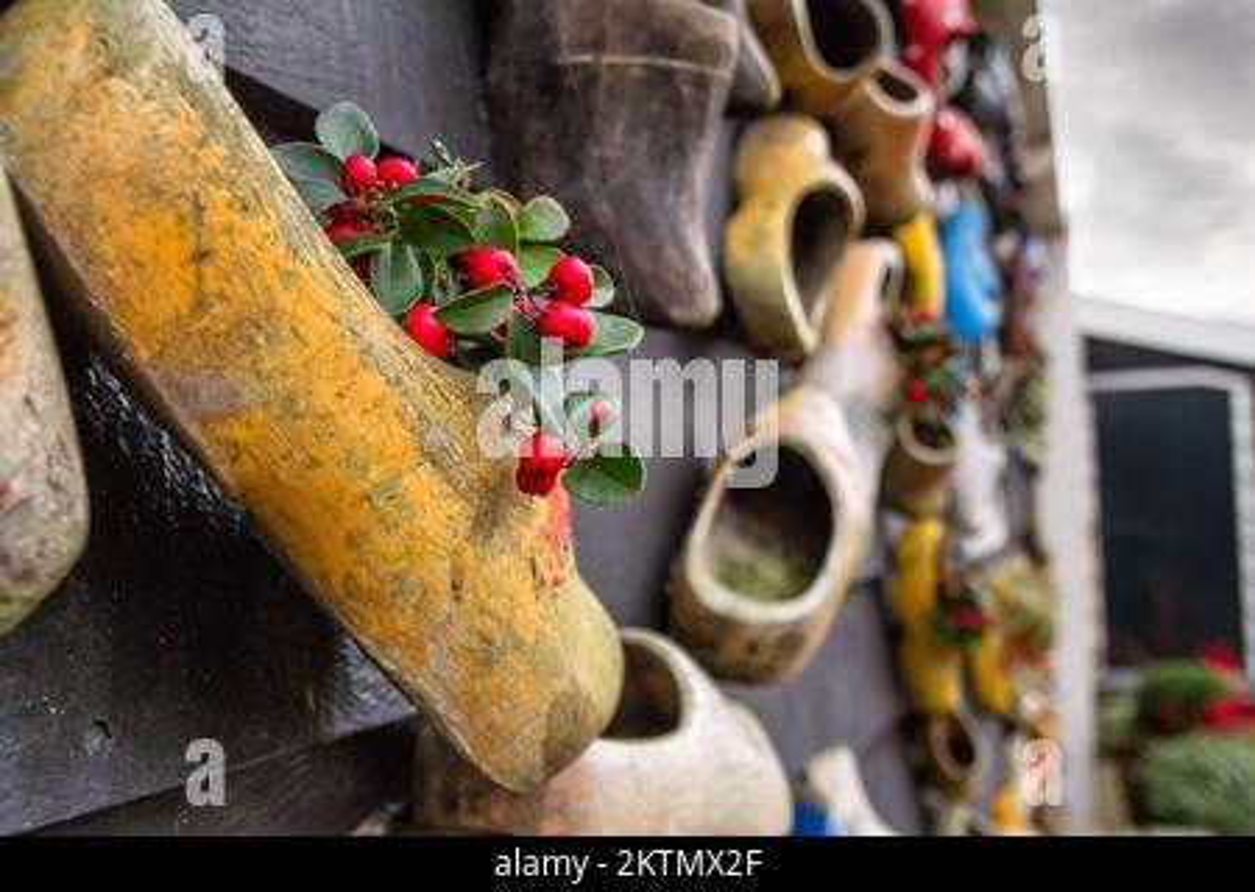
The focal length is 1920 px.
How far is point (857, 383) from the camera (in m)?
1.081
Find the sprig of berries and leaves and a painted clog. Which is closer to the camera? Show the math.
Sprig of berries and leaves: pixel (478, 291), depth ≈ 49.7 cm
Painted clog: pixel (801, 505), depth ≈ 96.3 cm
Compare the depths: 49.7 < 96.3
Closer to the camera: sprig of berries and leaves
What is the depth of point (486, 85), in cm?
68.5
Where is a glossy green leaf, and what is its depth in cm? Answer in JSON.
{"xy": [606, 478], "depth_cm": 50.9}
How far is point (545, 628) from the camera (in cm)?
54.5
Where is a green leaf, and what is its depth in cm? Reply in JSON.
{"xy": [430, 190], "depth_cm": 50.5}
